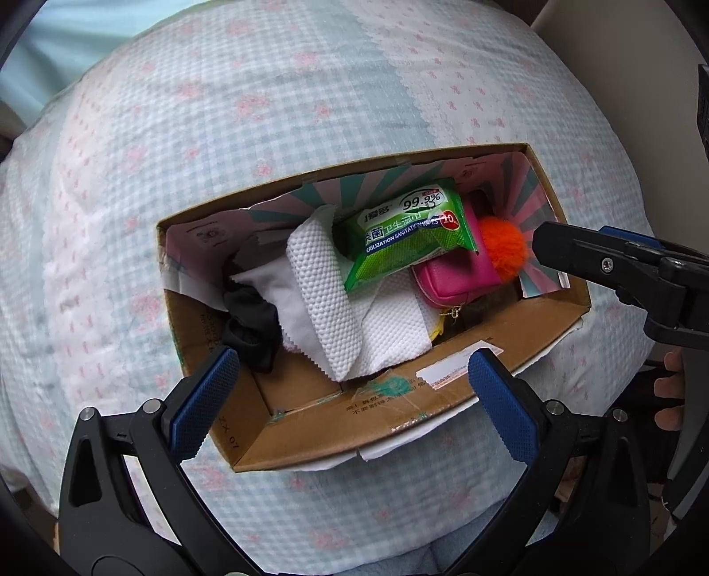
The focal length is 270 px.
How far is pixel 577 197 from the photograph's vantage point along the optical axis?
1.023 ft

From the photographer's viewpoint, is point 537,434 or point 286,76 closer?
point 537,434

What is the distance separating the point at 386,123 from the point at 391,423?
0.996 ft

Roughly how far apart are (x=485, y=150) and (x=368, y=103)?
0.557 ft

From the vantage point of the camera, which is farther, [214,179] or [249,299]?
[214,179]

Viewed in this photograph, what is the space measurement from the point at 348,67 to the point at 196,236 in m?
0.296

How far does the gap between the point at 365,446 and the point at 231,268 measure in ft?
0.612

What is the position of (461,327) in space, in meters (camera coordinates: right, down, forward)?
(0.106, 0.056, 0.256)

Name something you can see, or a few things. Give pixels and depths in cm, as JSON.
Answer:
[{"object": "green wipes pack", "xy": [407, 230], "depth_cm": 19.4}, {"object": "white paper towel", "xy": [323, 301], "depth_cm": 19.8}, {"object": "cardboard box", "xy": [248, 447], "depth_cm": 15.4}, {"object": "bed", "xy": [221, 110], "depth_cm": 26.7}]

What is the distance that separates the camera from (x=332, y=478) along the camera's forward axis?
0.223 meters

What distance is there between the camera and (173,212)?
0.805ft

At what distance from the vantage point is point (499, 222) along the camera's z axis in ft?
0.776

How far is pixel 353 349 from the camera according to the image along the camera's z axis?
199mm

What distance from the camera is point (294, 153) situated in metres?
0.270

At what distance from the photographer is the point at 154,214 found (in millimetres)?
241

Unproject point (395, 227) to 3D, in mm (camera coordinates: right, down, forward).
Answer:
(30, -32, 200)

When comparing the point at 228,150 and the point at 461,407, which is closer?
the point at 461,407

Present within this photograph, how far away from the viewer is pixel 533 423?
6.0 cm
